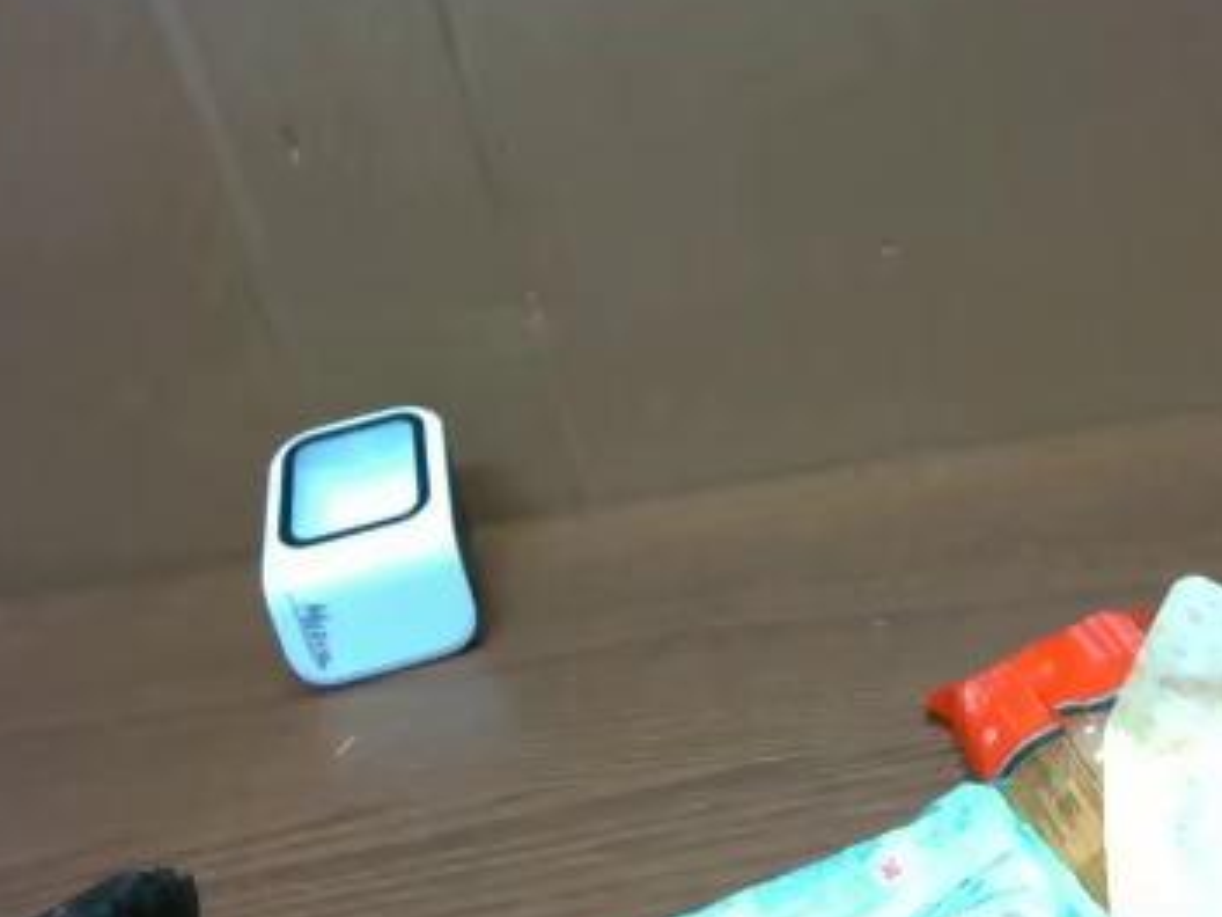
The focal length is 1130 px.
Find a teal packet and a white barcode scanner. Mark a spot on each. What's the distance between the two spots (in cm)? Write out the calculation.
Teal packet: at (946, 911), depth ≈ 29.4 cm
White barcode scanner: at (369, 581), depth ≈ 51.6 cm
Difference in the image plane ≈ 23.4 cm
Depth difference = 51.6 − 29.4 = 22.2 cm
Distance = √(difference in the image plane² + depth difference²) = √(23.4² + 22.2²) = 32.3 cm
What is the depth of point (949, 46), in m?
0.539
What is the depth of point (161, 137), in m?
0.590
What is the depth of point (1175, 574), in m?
0.467
